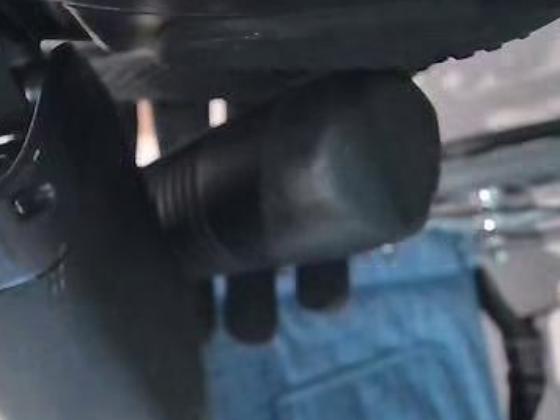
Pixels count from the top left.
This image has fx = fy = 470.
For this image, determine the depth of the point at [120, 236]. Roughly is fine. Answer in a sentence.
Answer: The z-distance from the camera to the point at [120, 236] is 7 cm.
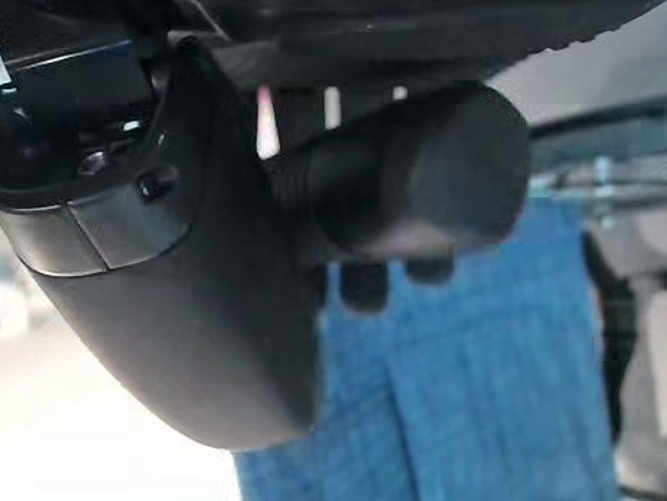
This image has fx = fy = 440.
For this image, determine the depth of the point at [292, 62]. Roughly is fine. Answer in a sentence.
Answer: The z-distance from the camera to the point at [292, 62] is 8 cm.
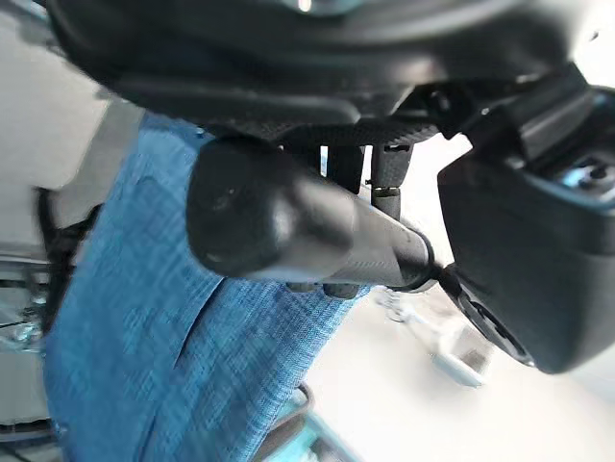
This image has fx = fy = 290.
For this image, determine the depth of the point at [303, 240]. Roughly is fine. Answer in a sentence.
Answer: The z-distance from the camera to the point at [303, 240] is 6 cm.
